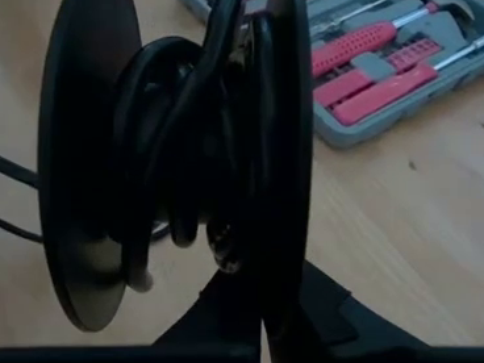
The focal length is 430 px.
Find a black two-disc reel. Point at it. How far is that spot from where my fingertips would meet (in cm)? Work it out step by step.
Where the fingertips would meet: pixel (263, 257), depth ≈ 10.9 cm
Black two-disc reel: pixel (175, 132), depth ≈ 9.0 cm
Forward = object depth - fingertip depth = 9.0 - 10.9 = -1.9 cm
Right of the fingertips ≈ -2.0 cm
Down from the fingertips ≈ -2.9 cm
Distance = √(forward² + right² + down²) = √((-1.9)² + (-2.0)² + (-2.9)²) = 4.0 cm
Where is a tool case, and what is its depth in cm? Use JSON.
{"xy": [368, 91], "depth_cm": 30.4}
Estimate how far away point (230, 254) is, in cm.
8.8
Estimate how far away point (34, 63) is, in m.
0.361
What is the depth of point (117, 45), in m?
0.101
